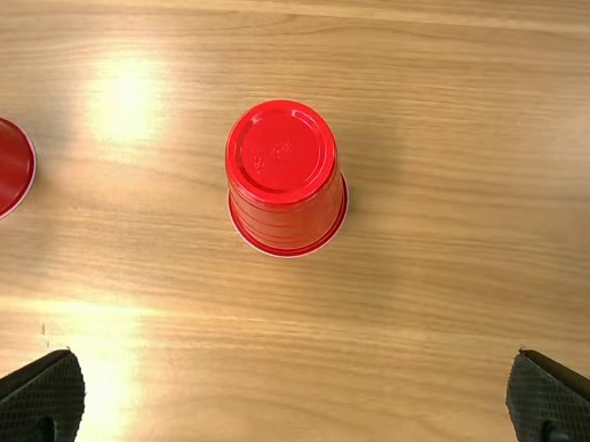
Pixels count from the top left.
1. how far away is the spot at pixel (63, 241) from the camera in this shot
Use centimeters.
About 35.7 cm.
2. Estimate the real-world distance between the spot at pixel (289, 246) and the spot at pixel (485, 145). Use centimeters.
About 18.4 cm.
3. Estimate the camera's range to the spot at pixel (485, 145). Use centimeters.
About 36.7 cm.
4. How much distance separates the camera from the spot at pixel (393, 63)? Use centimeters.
About 38.0 cm.
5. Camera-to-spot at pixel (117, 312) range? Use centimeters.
About 34.7 cm.
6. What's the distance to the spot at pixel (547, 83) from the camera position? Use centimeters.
About 37.5 cm.
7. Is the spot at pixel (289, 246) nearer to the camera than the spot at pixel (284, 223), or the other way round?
The spot at pixel (284, 223).
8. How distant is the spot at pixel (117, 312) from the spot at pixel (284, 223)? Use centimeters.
About 16.5 cm.
